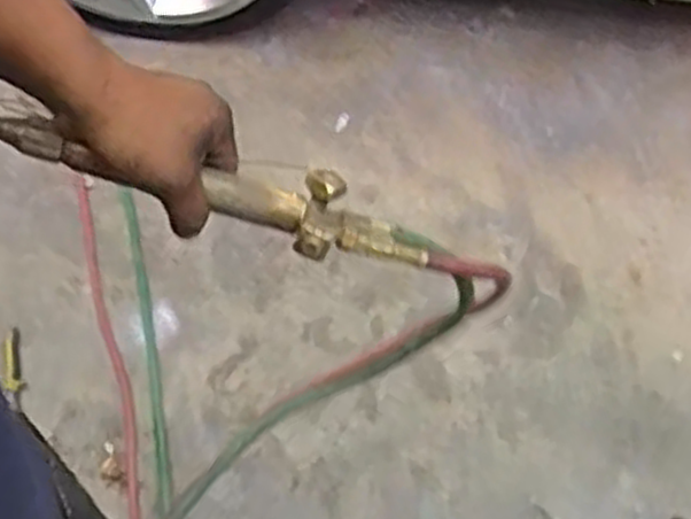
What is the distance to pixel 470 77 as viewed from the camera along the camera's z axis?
160.9cm

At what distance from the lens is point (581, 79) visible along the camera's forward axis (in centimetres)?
161.9

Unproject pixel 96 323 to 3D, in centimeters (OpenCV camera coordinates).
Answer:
(-39.4, 10.1, 145.0)

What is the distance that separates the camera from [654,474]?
4.460 ft

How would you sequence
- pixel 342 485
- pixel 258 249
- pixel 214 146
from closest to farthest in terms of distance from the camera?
pixel 214 146
pixel 342 485
pixel 258 249

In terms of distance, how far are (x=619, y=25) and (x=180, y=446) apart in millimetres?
1069

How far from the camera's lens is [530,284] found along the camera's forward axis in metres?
1.481

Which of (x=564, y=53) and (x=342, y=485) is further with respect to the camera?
(x=564, y=53)

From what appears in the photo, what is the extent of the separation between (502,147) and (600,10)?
34.6 centimetres

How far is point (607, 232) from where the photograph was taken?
4.785ft

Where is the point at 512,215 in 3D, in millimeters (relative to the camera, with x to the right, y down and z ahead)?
(274, -73, 1507)

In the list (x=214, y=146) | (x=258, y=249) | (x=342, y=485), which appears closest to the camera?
(x=214, y=146)

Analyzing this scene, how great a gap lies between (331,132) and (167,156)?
3.387 ft

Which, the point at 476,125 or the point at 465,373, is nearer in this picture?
the point at 465,373

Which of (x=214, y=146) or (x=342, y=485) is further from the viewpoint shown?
(x=342, y=485)

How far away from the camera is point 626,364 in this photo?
1414mm

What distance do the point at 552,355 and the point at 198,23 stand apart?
0.831 meters

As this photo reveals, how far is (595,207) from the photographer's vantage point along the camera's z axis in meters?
1.526

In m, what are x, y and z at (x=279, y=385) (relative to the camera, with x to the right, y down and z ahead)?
(-0.099, 0.188, 1.384)

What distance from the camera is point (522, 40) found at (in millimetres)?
1632

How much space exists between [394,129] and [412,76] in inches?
4.29

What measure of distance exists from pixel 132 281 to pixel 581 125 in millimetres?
808

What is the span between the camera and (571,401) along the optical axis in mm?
1393
